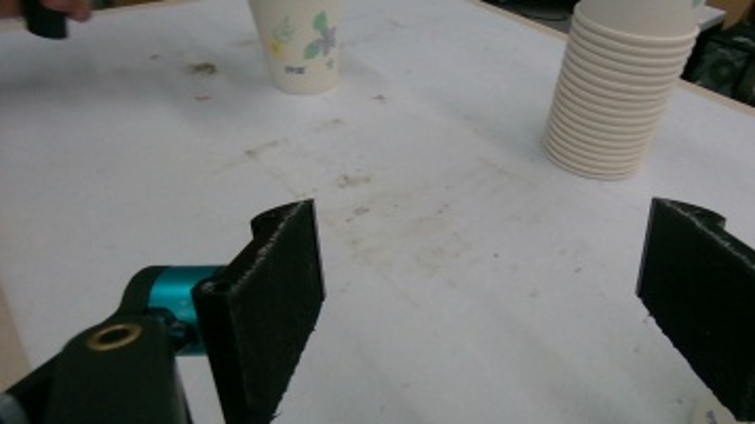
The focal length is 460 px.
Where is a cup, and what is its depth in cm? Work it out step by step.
Position in the image: (298, 24)
Edges: (264, 47), (336, 47)
Span in pixels = 336 - 264 = 72 px
True span ~ 5.4 cm
Depth = focal length * true span / span in pixels = 460 * 5.4 / 72 = 34.5 cm
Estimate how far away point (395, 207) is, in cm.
27.4
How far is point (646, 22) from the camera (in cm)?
24.1
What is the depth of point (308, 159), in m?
0.304
